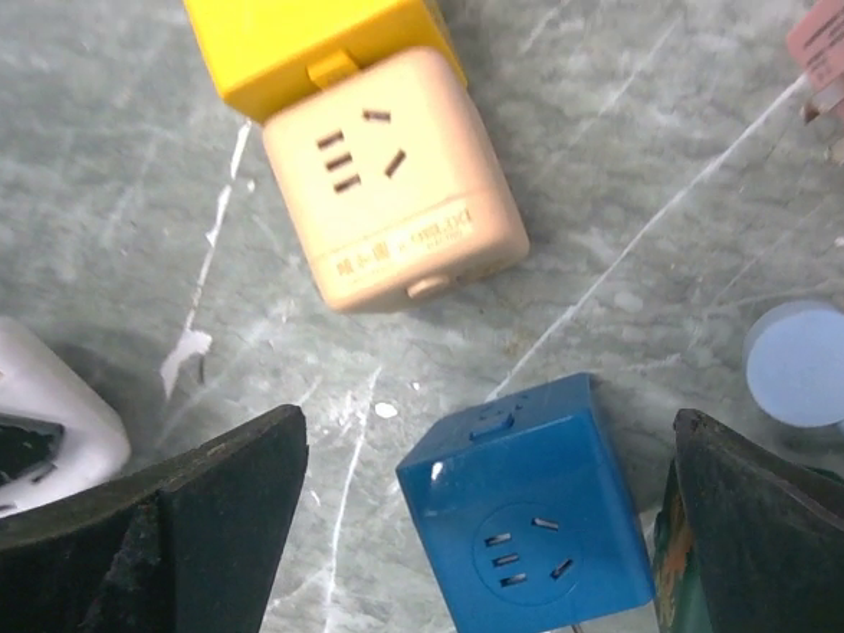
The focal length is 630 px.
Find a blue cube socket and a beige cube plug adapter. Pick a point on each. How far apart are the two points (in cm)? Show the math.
Blue cube socket: pixel (511, 478), depth ≈ 17.1 cm
Beige cube plug adapter: pixel (400, 205), depth ≈ 16.3 cm
Offset in the image plane ≈ 7.9 cm
Depth offset = 17.1 - 16.3 = 0.8 cm
Total distance = sqrt(offset in the image plane^2 + depth offset^2) = sqrt(7.9^2 + 0.8^2) = 7.9 cm
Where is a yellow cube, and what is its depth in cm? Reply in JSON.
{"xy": [282, 46], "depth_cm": 15.6}
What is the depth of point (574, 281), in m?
0.221
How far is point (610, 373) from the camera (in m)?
0.224
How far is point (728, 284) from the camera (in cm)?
21.5
